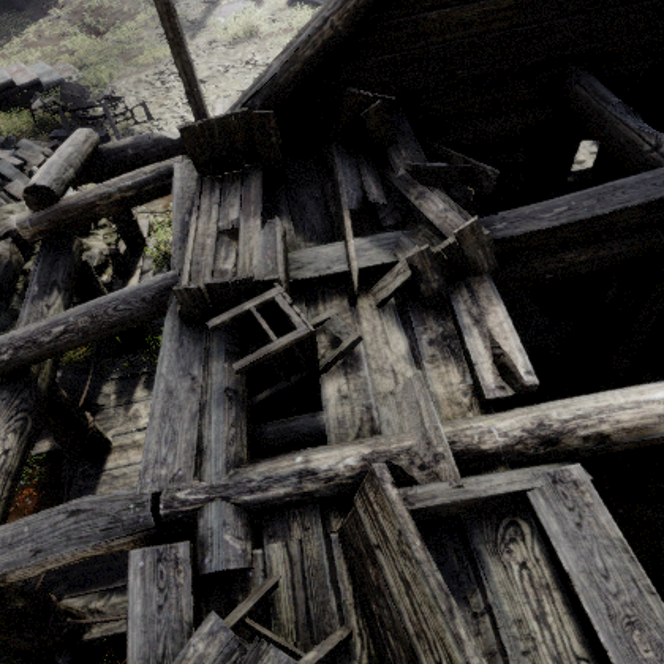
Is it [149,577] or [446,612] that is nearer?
[446,612]

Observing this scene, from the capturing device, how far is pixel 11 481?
15.6 feet

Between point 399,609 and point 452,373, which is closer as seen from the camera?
point 399,609

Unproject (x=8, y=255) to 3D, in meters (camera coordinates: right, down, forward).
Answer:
(-6.20, -1.47, 9.41)

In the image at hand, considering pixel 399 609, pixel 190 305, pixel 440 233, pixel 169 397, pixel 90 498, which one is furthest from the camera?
pixel 440 233

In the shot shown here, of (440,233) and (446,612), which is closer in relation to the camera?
(446,612)

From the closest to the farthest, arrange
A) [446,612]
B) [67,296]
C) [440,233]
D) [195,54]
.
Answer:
[446,612] < [440,233] < [67,296] < [195,54]

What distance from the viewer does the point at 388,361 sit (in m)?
4.11

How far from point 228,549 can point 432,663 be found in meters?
1.34

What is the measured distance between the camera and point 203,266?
4.63 meters

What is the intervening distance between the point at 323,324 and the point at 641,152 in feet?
11.9

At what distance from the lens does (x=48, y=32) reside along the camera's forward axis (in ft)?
70.5

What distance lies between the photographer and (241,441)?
11.9ft

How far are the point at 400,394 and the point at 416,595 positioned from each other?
160cm

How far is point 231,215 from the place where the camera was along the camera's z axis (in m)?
5.13

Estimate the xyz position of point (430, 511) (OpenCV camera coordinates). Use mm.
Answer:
(555, 1018, 2909)

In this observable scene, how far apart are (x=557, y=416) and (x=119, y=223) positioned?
28.1 feet

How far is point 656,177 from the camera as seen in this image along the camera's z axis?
476cm

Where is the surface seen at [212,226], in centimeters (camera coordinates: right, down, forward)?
(-121, -106, 503)

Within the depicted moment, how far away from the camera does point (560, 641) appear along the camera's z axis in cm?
273

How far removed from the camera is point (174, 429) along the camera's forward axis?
367 cm

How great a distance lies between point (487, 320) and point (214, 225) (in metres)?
2.79

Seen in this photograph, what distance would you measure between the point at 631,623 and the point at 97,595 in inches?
226
